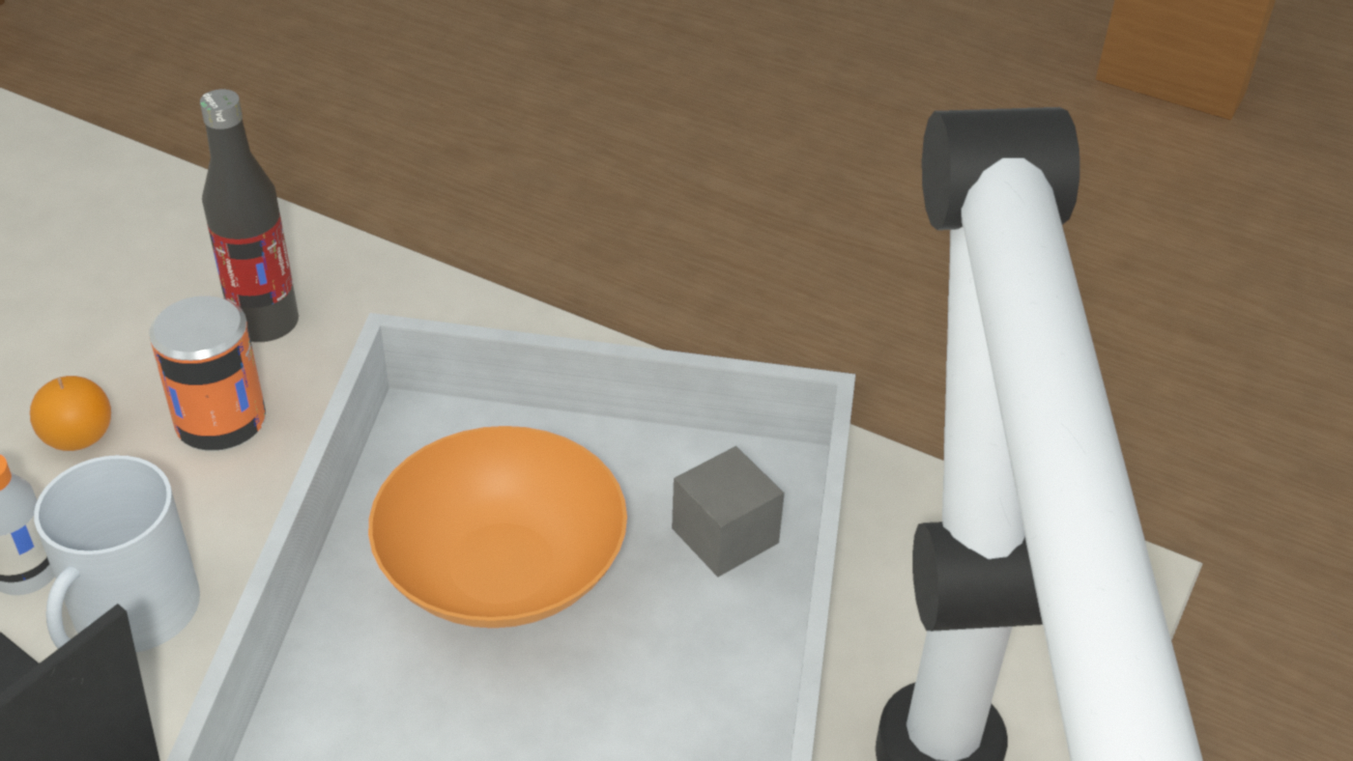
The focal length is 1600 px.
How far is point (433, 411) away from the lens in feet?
4.374

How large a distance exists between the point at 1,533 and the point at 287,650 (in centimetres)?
21.9

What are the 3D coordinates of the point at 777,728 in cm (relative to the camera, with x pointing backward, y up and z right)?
(-111.7, -24.4, 7.1)

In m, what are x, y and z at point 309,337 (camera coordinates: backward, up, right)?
(-1.400, 0.038, -0.321)

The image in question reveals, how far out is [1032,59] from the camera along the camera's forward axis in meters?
3.096

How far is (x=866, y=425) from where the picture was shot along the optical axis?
7.752 ft

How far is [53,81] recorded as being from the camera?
2.956 m

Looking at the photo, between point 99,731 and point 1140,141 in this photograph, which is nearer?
point 99,731

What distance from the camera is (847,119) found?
2.933 meters

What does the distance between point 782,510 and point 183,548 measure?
0.439m

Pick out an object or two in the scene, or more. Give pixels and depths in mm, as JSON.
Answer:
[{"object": "cube", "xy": [727, 510], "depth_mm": 1183}, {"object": "bottle", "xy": [245, 224], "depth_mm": 1305}]

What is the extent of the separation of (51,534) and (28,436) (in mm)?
207

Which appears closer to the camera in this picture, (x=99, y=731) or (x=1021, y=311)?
(x=1021, y=311)

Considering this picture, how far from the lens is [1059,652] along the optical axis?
675mm

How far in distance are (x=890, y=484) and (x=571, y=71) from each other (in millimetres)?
1893

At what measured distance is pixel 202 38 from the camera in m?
3.075

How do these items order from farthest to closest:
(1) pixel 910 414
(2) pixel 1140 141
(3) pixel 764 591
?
(2) pixel 1140 141 > (1) pixel 910 414 > (3) pixel 764 591

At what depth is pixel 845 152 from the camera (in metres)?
2.859
